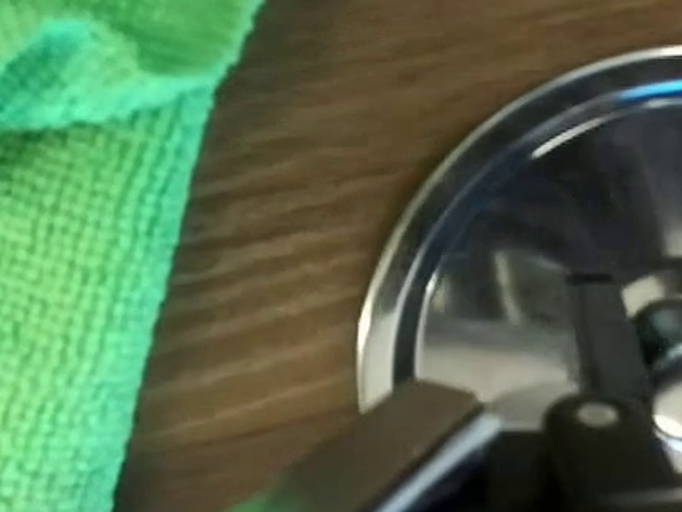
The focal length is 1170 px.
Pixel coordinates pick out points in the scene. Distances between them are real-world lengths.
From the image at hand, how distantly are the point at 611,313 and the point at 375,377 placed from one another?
4.3cm

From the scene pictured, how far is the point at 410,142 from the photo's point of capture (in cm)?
17.0

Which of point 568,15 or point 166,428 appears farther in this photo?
point 166,428

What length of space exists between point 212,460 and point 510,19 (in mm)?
83

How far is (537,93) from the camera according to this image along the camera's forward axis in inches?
6.44

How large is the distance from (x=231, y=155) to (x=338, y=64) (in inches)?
0.81

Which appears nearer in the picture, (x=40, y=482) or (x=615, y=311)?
(x=615, y=311)

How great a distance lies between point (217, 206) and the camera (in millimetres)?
175

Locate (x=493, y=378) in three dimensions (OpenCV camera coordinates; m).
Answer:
(0.023, 0.019, 0.178)

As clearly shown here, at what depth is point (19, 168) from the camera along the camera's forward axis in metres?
0.162

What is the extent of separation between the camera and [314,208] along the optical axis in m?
0.174

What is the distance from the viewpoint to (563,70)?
6.48 inches

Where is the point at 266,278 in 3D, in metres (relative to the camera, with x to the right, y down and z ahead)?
(-0.011, 0.003, 0.179)

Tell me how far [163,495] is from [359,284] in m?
0.048

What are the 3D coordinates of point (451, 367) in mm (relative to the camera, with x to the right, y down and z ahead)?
(17, 17, 178)

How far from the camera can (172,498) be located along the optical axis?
0.193m

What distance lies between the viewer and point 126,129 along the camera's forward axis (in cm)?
15.8

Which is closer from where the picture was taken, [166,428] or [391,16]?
[391,16]

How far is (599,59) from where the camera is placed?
16.4 centimetres

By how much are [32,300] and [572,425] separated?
0.081 metres

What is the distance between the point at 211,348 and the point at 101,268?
2.6 cm
